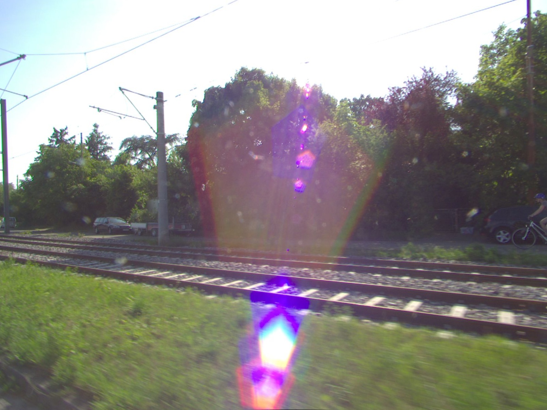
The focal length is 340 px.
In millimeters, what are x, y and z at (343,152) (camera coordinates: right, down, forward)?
(3551, -2523, 16849)

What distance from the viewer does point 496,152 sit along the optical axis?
14559 mm

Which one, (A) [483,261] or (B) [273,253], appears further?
(B) [273,253]

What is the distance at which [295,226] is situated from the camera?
19.6 metres

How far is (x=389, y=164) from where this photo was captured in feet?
62.1

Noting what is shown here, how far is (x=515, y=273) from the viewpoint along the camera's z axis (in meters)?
7.52

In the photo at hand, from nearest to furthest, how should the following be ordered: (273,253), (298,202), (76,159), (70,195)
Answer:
1. (273,253)
2. (298,202)
3. (70,195)
4. (76,159)

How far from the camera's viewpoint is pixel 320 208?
62.0 feet

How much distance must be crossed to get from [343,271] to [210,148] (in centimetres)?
1562

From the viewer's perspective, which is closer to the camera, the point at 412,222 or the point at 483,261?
the point at 483,261

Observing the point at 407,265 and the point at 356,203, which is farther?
the point at 356,203

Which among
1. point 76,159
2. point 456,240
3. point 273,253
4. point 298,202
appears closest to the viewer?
point 273,253

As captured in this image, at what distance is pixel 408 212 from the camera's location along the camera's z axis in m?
17.0

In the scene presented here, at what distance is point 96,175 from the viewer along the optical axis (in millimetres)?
50144

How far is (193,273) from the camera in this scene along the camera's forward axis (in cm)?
868

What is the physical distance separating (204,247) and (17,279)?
8.27 metres

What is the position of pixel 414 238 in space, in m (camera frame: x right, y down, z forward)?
(6.90, 1.56, 16.02)

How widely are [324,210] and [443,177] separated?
20.8 feet

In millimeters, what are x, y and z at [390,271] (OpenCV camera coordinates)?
(2735, 1483, 7678)

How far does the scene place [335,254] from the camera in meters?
11.2

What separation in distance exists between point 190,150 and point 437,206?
687 inches

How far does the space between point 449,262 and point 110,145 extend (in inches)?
3246

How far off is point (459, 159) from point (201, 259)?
16539 mm
